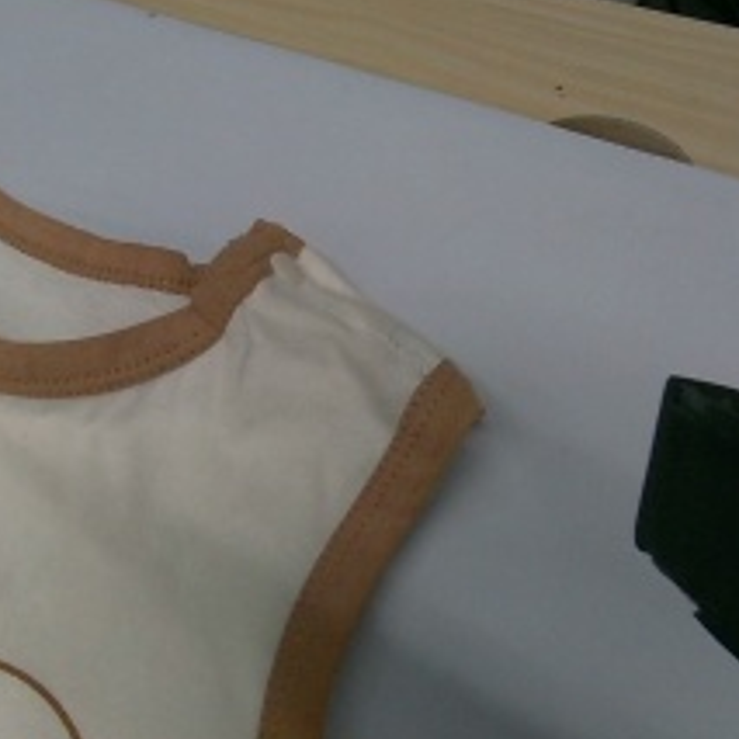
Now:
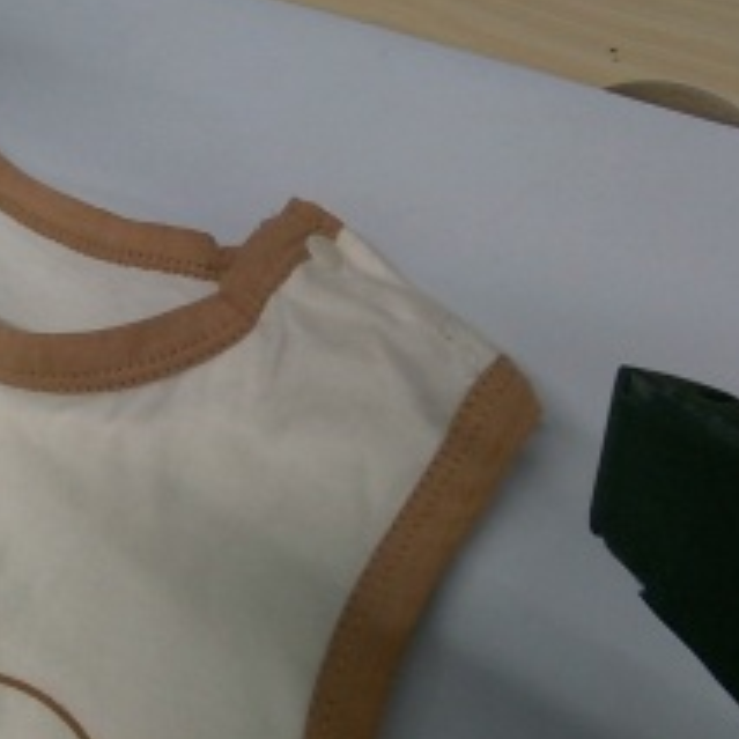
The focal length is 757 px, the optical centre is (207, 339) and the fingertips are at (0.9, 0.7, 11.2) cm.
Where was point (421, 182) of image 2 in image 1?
[378, 205]
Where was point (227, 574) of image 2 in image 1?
[195, 560]
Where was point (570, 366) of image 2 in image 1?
[512, 370]
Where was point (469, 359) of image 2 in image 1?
[415, 363]
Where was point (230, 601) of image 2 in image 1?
[198, 585]
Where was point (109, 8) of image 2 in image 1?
[91, 46]
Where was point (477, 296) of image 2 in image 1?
[427, 308]
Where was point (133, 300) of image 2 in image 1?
[111, 312]
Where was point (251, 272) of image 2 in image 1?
[219, 287]
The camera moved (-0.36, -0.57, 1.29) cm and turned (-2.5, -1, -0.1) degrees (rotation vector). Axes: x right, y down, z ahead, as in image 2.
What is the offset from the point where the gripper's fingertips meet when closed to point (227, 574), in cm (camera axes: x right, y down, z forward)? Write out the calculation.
Same point in image 1: (195, 560)
Lens distortion: small
Corrected for the turn = (195, 560) rotated by (2.5, 1, 0.1) degrees = (208, 525)
Parallax in y = 525 - 574 = -49 px
Pixels from centre = 525 - 339 = 186 px
Depth = (focal length * move down - pixels from centre * move ahead) / parallax = (757 * (-0.57) - 186 * 1.29) / (-49) = (-431.49 - 239.94) / (-49) = -671.43 / (-49) = 13.7 cm
Right of the camera = (x - centre x) * depth / focal length = (227 - 207) * 13.7 / 757 = 0.4 cm
Down from the camera = (y - centre y) * depth / focal length = (574 - 339) * 13.7 / 757 = 4.3 cm
From the fingertips = (right, down, depth) - fingertips = (0.4, 4.3, 13.7) - (0.9, 0.7, 11.2) = (-0.5, 3.6, 2.5) cm
If I closed now, would that point be between the fingertips? no
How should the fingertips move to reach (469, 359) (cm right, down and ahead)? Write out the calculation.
Same point in image 1: (415, 363)
Lens distortion: small
Corrected for the turn = (415, 363) rotated by (2.5, 1, 0.1) degrees = (429, 330)
Parallax in x = 429 - 469 = -40 px
Pixels from centre = 429 - 207 = 222 px
Depth = (focal length * move right - pixels from centre * move ahead) / parallax = (757 * (-0.36) - 222 * 1.29) / (-40) = (-272.52 - 286.38) / (-40) = -558.9 / (-40) = 14.0 cm
Right of the camera = (x - centre x) * depth / focal length = (469 - 207) * 14.0 / 757 = 4.8 cm
Down from the camera = (y - centre y) * depth / focal length = (359 - 339) * 14.0 / 757 = 0.4 cm
From the fingertips = (right, down, depth) - fingertips = (4.8, 0.4, 14.0) - (0.9, 0.7, 11.2) = (3.9, -0.3, 2.8) cm
If I closed now, would that point be between the fingertips? no
